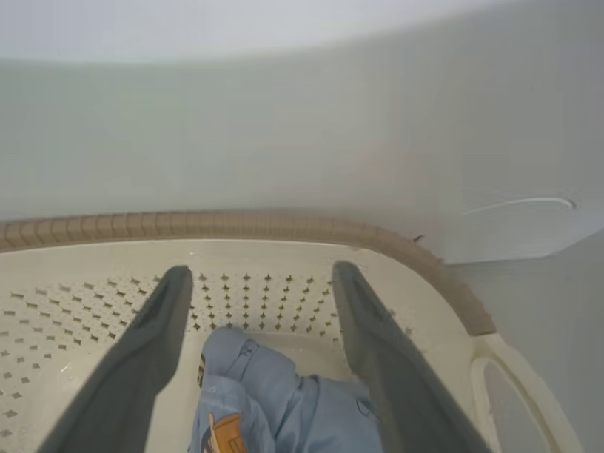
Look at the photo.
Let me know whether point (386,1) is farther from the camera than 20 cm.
no

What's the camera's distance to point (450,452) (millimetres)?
approx. 58 mm

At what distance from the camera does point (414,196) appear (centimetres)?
approx. 19.0 cm

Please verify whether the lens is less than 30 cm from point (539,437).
yes

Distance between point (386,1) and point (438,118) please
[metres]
approx. 0.052 m

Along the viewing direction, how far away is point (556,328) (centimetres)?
approx. 32.8 cm

